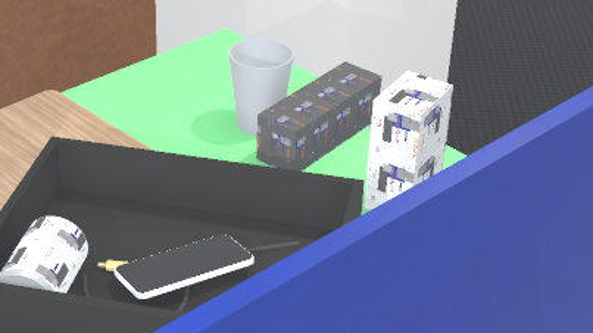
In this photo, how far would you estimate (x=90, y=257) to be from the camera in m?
1.420

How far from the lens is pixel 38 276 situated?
1.278 meters

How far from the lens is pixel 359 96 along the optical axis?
64.92 inches

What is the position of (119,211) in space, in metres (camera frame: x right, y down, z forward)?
(-0.223, 0.056, 1.500)

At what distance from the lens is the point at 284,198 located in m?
1.475

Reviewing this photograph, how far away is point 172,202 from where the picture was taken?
59.50 inches

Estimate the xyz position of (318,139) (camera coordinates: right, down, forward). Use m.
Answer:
(0.029, -0.037, 1.601)

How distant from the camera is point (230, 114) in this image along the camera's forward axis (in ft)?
5.624

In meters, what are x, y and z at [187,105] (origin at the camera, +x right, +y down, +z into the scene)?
(-0.158, -0.089, 1.730)

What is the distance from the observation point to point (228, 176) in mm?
1473

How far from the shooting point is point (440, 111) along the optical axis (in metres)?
1.473

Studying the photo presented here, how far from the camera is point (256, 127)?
166.0 centimetres
